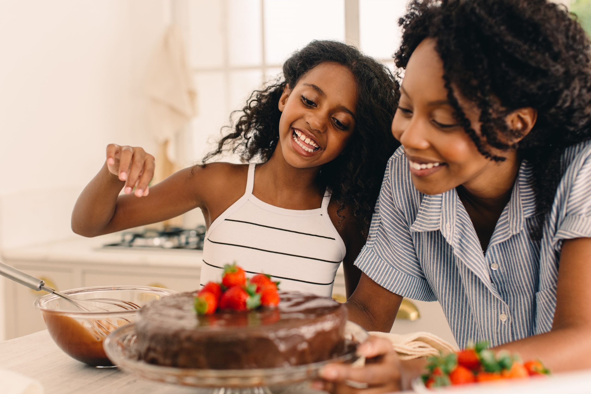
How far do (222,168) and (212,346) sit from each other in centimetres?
96

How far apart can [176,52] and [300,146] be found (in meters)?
1.68

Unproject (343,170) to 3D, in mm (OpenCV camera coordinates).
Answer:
(138, -77, 1492)

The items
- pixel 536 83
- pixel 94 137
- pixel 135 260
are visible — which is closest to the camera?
pixel 536 83

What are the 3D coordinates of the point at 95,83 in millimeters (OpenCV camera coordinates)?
(-1066, -606, 2760)

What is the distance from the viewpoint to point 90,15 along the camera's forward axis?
8.91 ft

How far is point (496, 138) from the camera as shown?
87 cm

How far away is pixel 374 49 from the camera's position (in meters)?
2.61

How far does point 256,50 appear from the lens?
2.86 meters

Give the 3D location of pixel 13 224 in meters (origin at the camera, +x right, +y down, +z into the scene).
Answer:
(-1.31, 0.13, 2.41)

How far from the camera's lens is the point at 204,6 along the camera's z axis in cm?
288

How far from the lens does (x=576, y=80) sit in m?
0.87

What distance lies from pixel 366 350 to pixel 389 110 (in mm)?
905

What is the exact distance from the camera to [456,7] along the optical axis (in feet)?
3.06

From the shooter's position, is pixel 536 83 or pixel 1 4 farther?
pixel 1 4

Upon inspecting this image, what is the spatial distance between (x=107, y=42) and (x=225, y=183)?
168 centimetres

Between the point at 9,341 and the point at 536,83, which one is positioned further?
the point at 9,341

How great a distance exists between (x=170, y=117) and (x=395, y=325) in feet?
5.35

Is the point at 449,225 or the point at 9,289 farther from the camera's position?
the point at 9,289

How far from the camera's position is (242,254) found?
150cm

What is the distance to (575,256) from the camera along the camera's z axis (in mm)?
891

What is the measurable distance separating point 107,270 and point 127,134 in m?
0.93

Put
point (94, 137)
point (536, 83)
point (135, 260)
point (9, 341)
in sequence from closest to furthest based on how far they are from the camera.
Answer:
point (536, 83) < point (9, 341) < point (135, 260) < point (94, 137)
